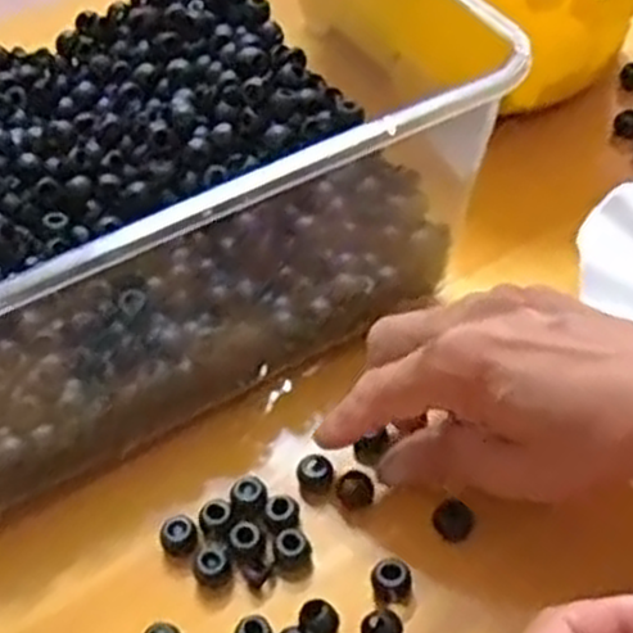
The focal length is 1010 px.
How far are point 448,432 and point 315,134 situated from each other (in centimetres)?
17.8

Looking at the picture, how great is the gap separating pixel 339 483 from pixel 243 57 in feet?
0.763

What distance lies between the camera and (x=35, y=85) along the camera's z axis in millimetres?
553

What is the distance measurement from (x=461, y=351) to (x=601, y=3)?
0.737 ft

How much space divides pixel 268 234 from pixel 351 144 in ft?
0.400

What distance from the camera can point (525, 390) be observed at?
14.22 inches

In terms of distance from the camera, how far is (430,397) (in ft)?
1.228

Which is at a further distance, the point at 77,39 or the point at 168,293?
the point at 77,39

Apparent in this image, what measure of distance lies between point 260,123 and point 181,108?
47 millimetres

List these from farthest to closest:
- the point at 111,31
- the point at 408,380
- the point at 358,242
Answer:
the point at 111,31 → the point at 358,242 → the point at 408,380

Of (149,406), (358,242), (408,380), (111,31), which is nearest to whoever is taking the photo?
(408,380)

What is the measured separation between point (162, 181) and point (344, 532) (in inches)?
7.71

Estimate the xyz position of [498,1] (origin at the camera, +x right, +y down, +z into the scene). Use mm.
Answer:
(88, -153, 492)

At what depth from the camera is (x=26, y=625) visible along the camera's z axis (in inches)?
15.31

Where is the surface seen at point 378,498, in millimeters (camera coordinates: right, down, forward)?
(26, 76, 423)

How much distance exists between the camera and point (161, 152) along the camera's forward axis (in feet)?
1.657

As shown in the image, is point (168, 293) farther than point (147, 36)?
No

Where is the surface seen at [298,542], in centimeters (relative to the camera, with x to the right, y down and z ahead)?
(-0.7, 9.0, 40.2)

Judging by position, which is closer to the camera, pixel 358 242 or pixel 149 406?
pixel 149 406

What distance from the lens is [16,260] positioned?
0.469 m

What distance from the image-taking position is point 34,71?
0.560 metres

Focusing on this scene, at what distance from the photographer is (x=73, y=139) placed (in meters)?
0.513

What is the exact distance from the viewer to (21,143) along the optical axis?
1.671 feet
